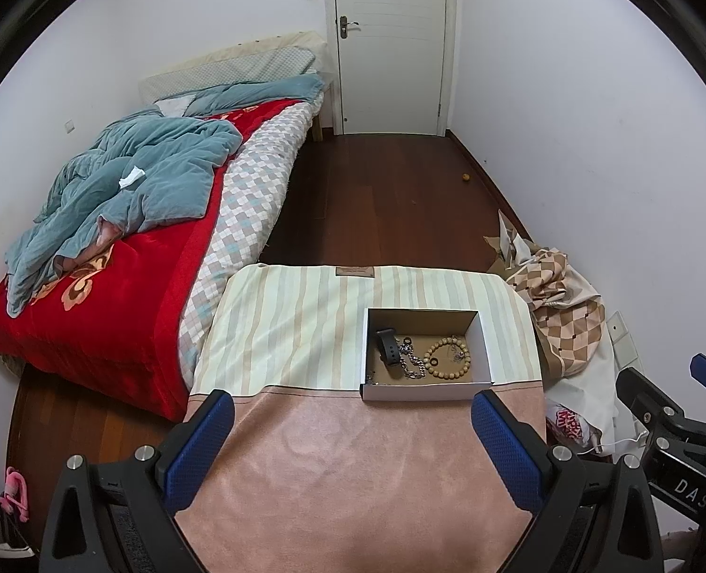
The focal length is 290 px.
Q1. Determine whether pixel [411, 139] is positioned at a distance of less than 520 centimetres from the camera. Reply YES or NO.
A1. YES

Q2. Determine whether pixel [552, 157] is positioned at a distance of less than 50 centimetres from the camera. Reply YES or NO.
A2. NO

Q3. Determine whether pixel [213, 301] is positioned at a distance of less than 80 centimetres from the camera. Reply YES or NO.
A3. YES

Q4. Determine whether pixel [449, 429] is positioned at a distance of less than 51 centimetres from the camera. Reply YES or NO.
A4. YES

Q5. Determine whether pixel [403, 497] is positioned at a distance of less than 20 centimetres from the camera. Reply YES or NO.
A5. NO

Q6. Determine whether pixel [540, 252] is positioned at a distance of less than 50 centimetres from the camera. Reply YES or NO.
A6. NO

